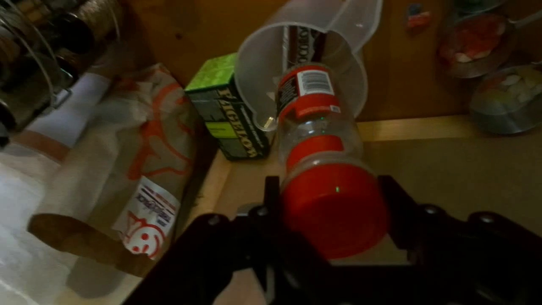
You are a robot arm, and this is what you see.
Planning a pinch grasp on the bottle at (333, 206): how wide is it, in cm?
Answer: Roughly 4.3 centimeters
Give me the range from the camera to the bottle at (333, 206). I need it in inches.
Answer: Roughly 5.4 inches
